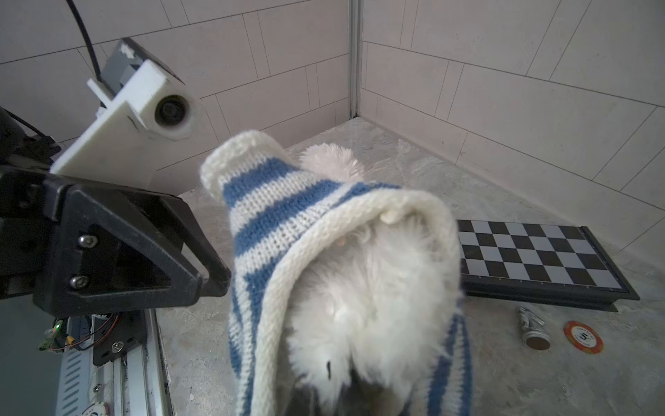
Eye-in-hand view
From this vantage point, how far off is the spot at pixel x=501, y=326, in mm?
345 millimeters
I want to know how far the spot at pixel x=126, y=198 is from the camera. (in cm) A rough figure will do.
14 centimeters
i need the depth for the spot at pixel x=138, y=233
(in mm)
117 millimeters
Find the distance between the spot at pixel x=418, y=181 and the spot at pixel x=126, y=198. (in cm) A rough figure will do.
56 centimeters
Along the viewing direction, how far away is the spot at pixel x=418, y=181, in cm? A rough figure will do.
56 centimeters
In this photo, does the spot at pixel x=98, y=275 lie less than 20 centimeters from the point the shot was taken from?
yep
